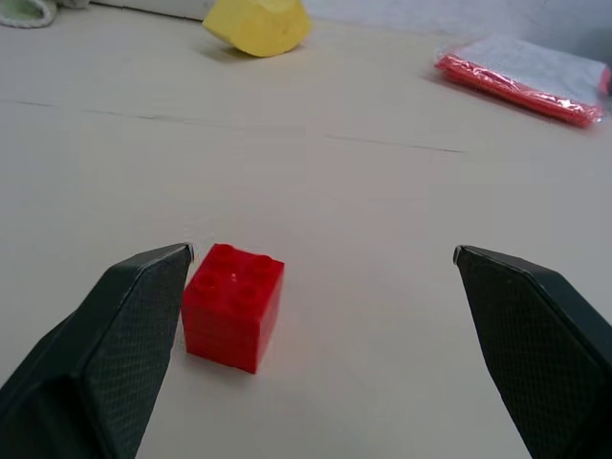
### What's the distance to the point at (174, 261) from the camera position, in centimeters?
8.8 centimeters

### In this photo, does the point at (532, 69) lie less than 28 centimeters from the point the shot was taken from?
no

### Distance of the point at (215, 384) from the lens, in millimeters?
145 millimeters

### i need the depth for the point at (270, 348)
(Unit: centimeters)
16.1 centimeters

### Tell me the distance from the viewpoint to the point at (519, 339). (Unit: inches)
2.8 inches

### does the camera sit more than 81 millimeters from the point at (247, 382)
yes

